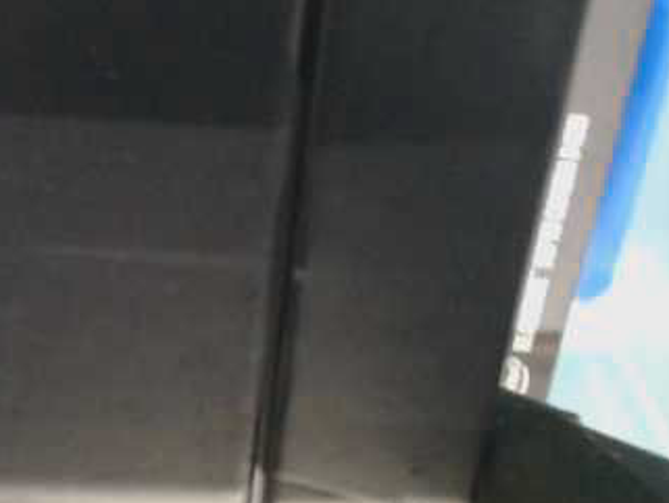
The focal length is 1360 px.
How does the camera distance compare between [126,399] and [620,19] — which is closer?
[126,399]

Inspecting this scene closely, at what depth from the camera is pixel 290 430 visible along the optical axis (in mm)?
125

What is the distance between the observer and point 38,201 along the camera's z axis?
4.39 inches

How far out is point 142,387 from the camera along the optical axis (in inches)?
4.78

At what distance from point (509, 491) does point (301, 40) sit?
0.136ft

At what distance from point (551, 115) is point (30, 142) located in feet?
0.14

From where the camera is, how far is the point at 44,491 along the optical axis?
4.98 inches

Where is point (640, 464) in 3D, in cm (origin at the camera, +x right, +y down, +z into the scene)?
(2.5, 1.8, 11.4)

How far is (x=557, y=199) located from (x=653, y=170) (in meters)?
0.10

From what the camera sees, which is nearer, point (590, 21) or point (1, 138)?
point (1, 138)

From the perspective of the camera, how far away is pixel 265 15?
105mm

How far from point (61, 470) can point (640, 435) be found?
0.28 m

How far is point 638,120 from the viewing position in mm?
400

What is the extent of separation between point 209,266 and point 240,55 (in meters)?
0.02

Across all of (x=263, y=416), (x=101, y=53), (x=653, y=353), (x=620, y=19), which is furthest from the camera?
(x=653, y=353)

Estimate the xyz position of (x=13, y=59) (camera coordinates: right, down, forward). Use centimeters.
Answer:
(-2.5, -1.5, 10.5)

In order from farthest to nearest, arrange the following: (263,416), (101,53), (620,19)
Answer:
(620,19)
(263,416)
(101,53)

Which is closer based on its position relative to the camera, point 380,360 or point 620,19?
point 380,360

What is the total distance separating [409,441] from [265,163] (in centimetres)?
3.2

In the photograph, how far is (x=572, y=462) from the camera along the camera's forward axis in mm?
115

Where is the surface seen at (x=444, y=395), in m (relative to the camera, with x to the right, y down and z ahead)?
(0.010, 0.013, 0.124)

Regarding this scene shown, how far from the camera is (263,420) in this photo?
0.415ft

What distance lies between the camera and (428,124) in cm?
11.1
